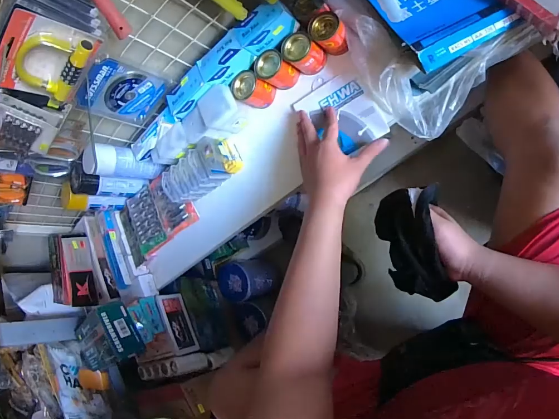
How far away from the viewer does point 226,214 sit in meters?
0.73

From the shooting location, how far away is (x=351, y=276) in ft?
2.84

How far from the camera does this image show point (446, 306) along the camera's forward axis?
75.2 cm

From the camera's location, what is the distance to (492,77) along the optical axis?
0.50m

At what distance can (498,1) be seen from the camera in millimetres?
346

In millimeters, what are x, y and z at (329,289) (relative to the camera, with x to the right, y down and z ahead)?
(65, 108, 452)

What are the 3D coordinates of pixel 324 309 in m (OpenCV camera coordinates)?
(0.055, 0.130, 0.433)

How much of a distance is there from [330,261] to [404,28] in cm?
35.0

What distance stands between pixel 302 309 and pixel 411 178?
544 mm

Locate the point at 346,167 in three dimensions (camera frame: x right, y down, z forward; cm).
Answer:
(9.6, -6.1, 48.9)

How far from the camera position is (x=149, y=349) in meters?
0.79

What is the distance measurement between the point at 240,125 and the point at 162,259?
1.290 ft

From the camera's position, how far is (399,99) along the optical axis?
17.97 inches

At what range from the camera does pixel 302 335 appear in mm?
407

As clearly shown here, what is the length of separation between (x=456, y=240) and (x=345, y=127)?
261 millimetres

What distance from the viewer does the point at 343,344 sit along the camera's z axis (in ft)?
2.78
